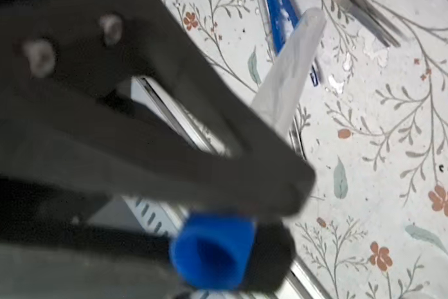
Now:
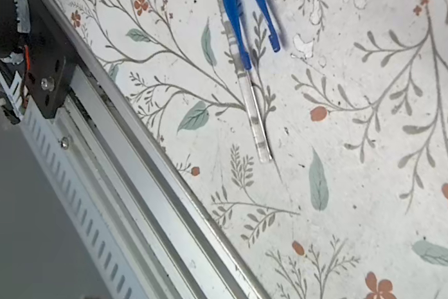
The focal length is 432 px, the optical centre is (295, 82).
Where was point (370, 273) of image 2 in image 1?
[374, 242]
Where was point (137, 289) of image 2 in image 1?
hidden
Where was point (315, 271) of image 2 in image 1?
[333, 238]
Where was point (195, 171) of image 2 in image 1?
hidden
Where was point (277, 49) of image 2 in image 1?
[316, 83]
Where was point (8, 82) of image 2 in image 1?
hidden
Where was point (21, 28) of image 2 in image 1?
hidden
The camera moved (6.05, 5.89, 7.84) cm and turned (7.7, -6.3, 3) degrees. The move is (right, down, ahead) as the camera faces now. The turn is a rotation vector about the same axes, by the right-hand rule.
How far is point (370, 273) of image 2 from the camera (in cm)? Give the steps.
In image 1: (374, 242)
Lens distortion: small, but non-square pixels can throw off triangulation
Estimated depth ≈ 20.9 cm
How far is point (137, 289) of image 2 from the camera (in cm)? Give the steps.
In image 1: hidden, so can't triangulate
Estimated depth ≈ 31.9 cm
